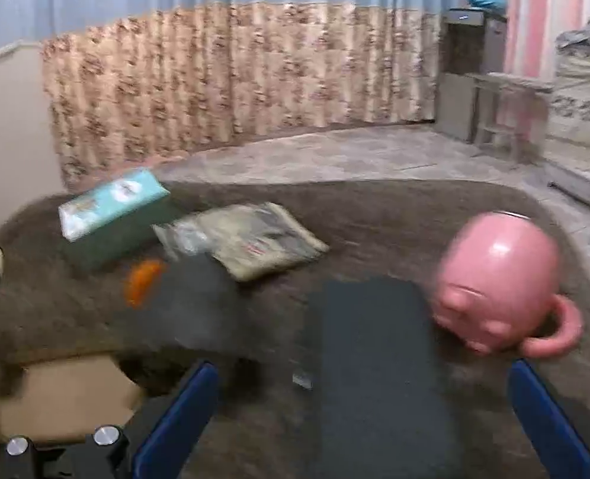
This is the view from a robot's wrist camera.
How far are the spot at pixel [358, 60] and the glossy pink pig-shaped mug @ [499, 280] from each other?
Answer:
Roughly 259.1 cm in a straight line.
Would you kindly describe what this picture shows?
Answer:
A gripper with blue fingers faces a dark brown surface holding a pink pig-shaped object, a dark rectangular item, a teal box, a crinkled packet and other blurry items, with patterned curtains behind.
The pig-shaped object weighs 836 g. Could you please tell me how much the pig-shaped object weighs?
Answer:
836 g
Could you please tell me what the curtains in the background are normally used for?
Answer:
Curtains are normally used to cover windows and give privacy or block light.
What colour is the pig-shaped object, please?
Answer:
The pig-shaped object is pink.
